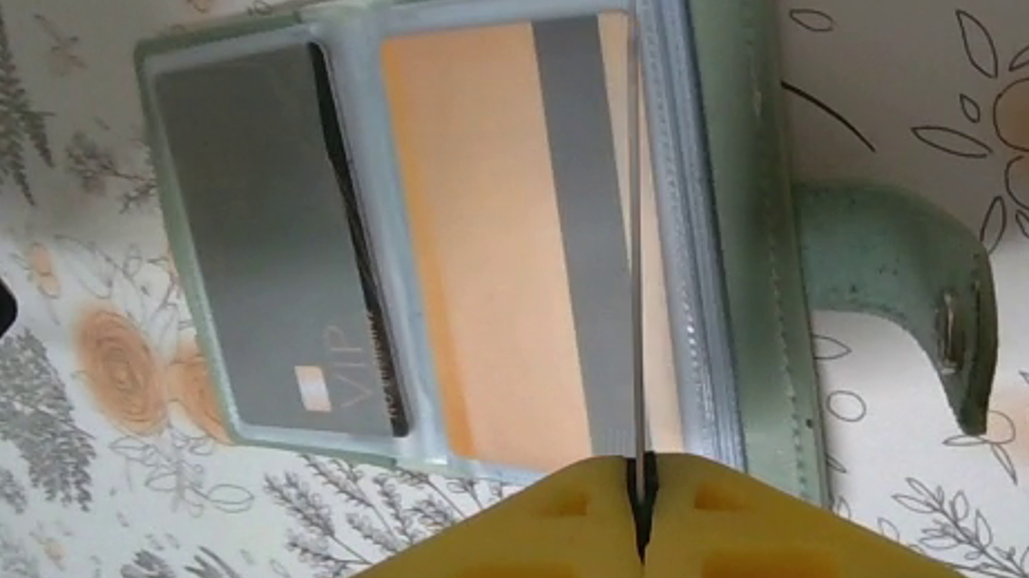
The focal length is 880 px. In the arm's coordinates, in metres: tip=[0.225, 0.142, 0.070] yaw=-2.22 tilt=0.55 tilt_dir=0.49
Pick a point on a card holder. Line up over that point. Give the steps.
Card holder: pixel (771, 204)
Where the gripper would land: (806, 318)
Gap right in the picture ≈ -0.006 m
Gap up in the picture ≈ 0.019 m
Picture right, in the arm's axes = (cos(yaw), sin(yaw)) = (cos(-2.22), sin(-2.22)) = (-0.605, -0.797)
Picture up, in the arm's axes = (-sin(yaw), cos(yaw)) = (0.797, -0.605)
Move = gap right · picture right + gap up · picture up = -0.006 · (-0.605, -0.797) + 0.019 · (0.797, -0.605) = (0.019, -0.007) m
Target = tip + move = (0.225, 0.142) + (0.019, -0.007) = (0.244, 0.135) m
Distance to move = √(0.019² + (-0.007)²) = 0.02025 m
Lined up before moving (within 0.02 m)? 0.02025 ≥ 0.02, so no
